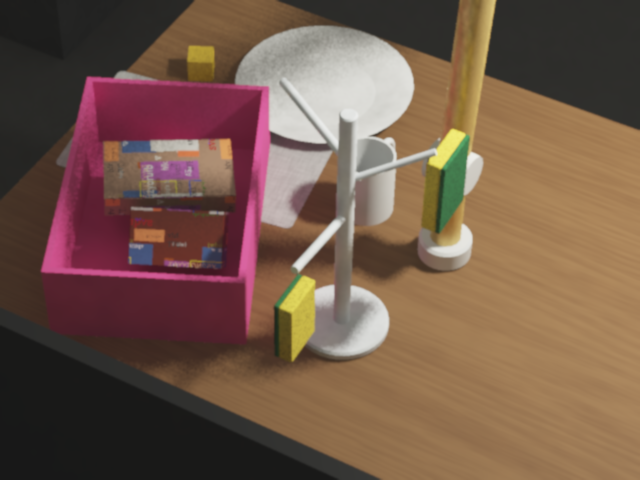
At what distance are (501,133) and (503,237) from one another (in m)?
0.216

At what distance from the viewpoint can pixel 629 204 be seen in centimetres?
246.5

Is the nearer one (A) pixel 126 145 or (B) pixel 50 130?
(A) pixel 126 145

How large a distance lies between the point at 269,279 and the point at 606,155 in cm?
55.2

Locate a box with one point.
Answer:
[178, 237]

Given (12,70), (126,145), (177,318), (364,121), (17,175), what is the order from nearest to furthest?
(177,318) < (126,145) < (364,121) < (17,175) < (12,70)

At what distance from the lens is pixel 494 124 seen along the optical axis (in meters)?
2.579

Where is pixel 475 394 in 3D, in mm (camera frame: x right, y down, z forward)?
(200, 199, 2220)

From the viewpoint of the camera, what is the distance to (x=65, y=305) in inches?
88.11

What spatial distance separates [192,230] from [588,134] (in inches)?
25.43

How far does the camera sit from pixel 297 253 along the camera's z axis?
238.9 cm

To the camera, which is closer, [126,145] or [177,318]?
[177,318]

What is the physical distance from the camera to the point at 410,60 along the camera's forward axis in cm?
267.9

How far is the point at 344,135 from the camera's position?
2038mm

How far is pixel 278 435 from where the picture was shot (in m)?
1.680

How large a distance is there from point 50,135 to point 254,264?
1277 millimetres

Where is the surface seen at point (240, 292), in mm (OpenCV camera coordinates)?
(-101, 67, 2199)

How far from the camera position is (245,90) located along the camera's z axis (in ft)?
8.024
